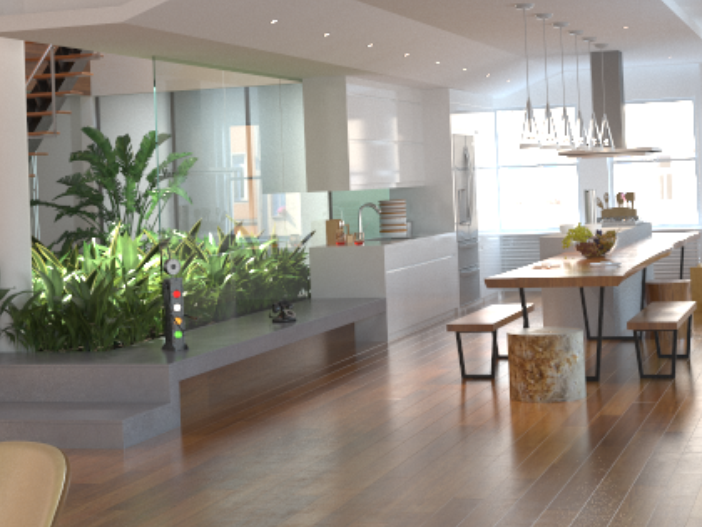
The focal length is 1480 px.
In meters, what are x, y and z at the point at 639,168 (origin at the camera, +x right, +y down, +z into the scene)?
(3.32, -1.10, 17.00)

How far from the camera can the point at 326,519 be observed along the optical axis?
611 cm

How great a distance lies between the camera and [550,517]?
19.6 feet

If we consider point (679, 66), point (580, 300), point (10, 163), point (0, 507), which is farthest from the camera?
point (679, 66)

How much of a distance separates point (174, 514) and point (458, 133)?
939cm

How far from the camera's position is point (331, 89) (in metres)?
12.6

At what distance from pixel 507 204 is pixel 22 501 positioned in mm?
14131

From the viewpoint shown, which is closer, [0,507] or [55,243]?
[0,507]

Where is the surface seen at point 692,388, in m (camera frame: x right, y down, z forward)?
(2.10, 0.76, 9.21)

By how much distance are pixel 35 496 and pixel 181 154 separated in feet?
22.4

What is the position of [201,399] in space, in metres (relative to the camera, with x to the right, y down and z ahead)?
(-0.96, 0.86, 9.63)

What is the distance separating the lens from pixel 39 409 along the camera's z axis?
848 centimetres

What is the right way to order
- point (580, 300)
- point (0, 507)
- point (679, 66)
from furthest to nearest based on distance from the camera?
point (679, 66)
point (580, 300)
point (0, 507)

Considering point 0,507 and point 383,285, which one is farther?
point 383,285

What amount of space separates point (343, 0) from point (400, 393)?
2.52 metres

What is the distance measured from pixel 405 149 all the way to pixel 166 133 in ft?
15.0

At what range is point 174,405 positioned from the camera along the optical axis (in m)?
8.55

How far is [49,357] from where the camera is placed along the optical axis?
9112mm

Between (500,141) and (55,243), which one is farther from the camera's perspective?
(500,141)

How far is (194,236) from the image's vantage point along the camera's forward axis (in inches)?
414

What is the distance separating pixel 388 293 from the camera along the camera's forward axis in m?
12.7

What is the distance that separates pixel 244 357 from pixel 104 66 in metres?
5.25

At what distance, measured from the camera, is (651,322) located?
9.53 metres
